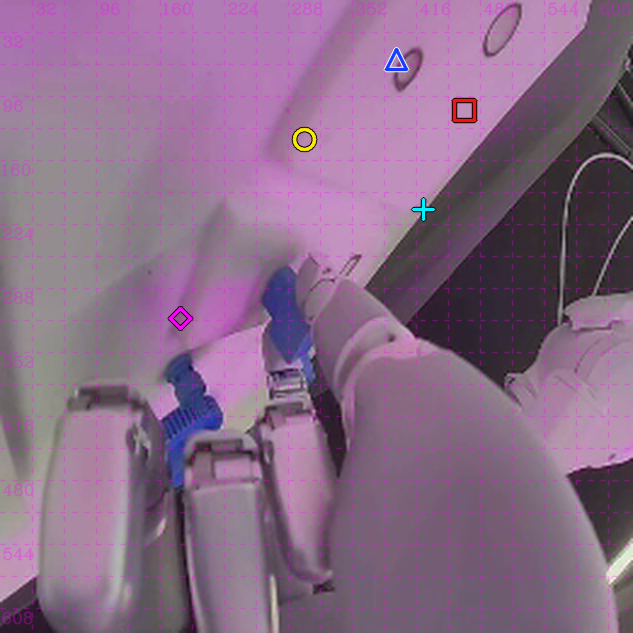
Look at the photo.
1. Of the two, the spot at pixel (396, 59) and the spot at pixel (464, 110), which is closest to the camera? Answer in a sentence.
That's the spot at pixel (396, 59).
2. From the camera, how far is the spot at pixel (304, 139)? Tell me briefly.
Maybe 9.2 cm.
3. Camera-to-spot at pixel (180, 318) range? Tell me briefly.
11.7 cm or so.
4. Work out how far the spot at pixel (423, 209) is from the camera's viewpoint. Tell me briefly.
Around 22.3 cm.
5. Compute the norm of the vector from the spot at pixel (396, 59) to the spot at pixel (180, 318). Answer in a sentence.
It comes to 9.9 cm.
